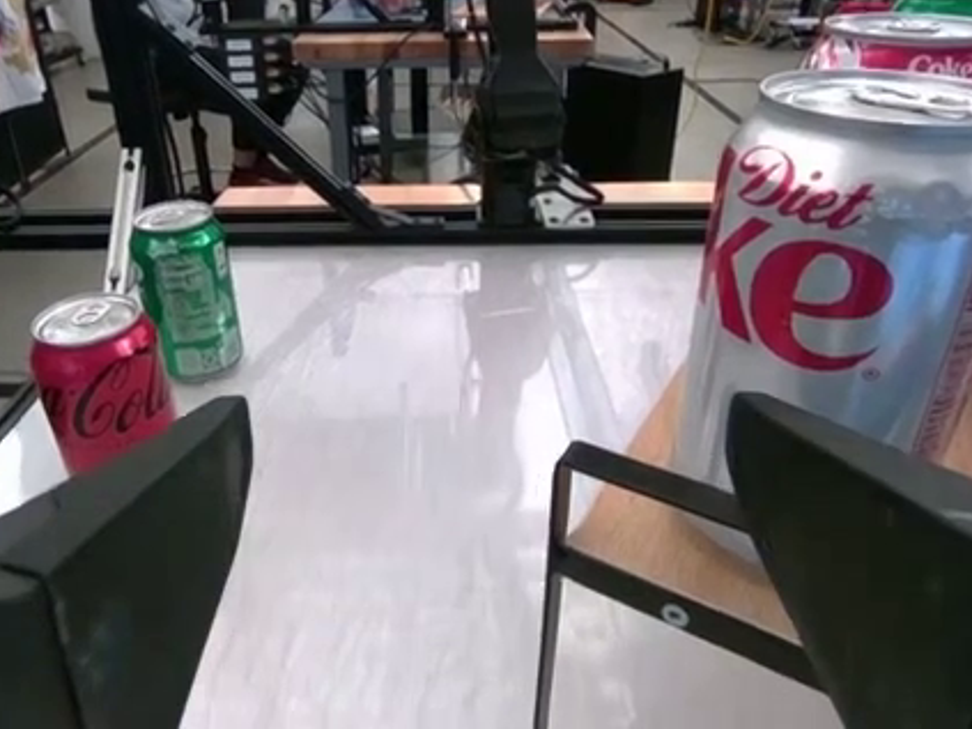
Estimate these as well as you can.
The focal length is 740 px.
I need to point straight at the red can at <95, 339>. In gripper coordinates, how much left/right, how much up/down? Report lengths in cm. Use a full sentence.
The sideways and vertical offset from the gripper's axis to the red can at <95, 339> is 18 cm left and 9 cm down.
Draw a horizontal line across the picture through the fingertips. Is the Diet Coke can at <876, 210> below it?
Nope.
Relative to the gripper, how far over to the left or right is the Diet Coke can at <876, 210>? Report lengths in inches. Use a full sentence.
The side-to-side move that centers the gripper on the Diet Coke can at <876, 210> is 3 in right.
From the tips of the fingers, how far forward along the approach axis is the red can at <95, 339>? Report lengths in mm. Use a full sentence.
The approach-axis offset between the TCP and the red can at <95, 339> is 258 mm.
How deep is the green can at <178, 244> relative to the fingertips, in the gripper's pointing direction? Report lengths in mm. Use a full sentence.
For the fingertips to be even with the green can at <178, 244>, the arm must advance 402 mm.
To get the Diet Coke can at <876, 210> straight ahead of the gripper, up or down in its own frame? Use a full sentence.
In the end effector's frame, pointing straight at the Diet Coke can at <876, 210> requires the gripper to move up.
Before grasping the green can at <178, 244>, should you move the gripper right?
nope
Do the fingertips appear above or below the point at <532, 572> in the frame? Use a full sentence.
The fingertips appear above the point at <532, 572> in the frame.
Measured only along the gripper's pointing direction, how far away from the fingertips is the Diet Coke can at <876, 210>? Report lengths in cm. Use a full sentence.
To be level with the Diet Coke can at <876, 210>, the gripper must still advance 5 cm.
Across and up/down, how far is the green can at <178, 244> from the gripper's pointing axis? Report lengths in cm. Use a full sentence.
Aligning the claw with the green can at <178, 244> in the end effector's frame takes 19 cm left and 8 cm down.
